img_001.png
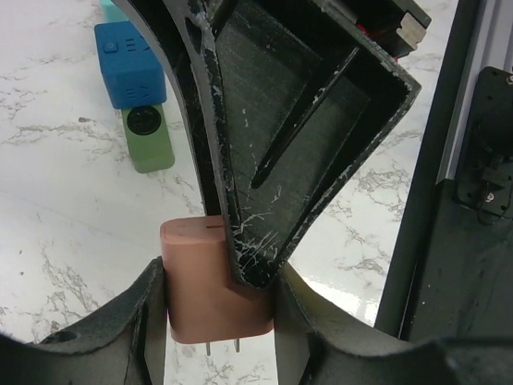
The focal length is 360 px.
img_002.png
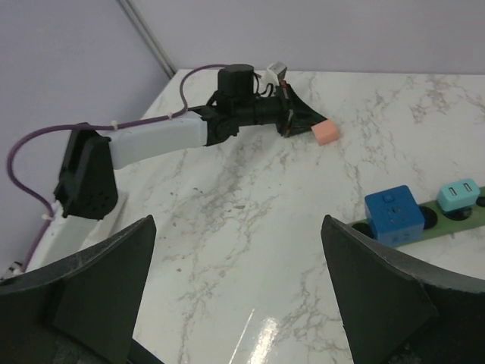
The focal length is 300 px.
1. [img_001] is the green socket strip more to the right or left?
left
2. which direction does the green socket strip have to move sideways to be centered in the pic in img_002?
left
